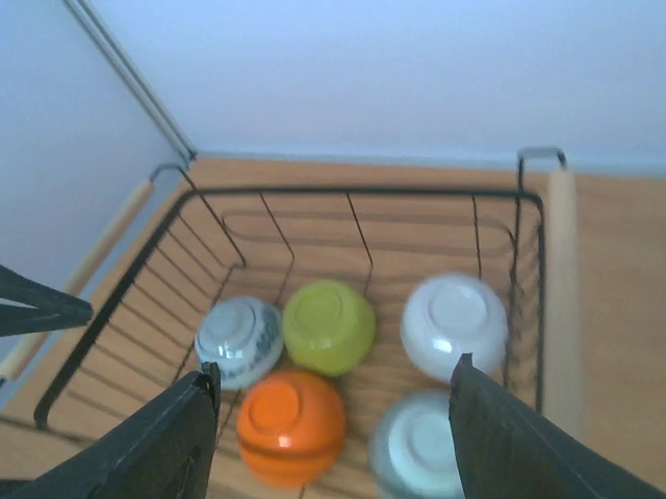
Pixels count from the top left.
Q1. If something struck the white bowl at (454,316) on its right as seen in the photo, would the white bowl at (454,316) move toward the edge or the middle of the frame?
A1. the middle

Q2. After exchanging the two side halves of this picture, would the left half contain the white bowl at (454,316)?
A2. yes

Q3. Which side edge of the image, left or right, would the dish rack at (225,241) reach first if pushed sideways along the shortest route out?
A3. left

